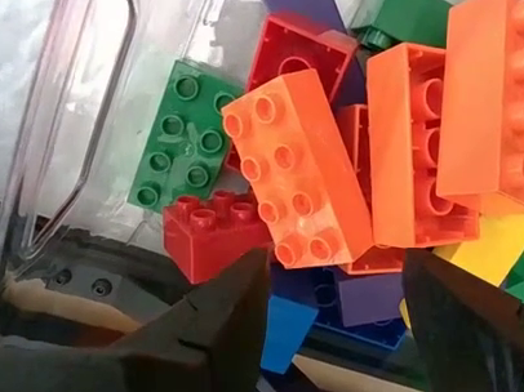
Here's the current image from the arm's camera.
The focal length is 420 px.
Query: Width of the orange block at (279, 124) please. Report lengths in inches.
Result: The orange block at (279, 124): about 1.2 in.
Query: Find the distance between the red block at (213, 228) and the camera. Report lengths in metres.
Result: That's 0.148 m.
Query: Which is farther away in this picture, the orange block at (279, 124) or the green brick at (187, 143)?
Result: The green brick is farther.
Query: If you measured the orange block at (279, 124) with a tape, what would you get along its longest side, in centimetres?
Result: I'd say 5.7 cm.
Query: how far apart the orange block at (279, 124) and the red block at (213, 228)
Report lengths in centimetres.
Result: roughly 4.6 cm
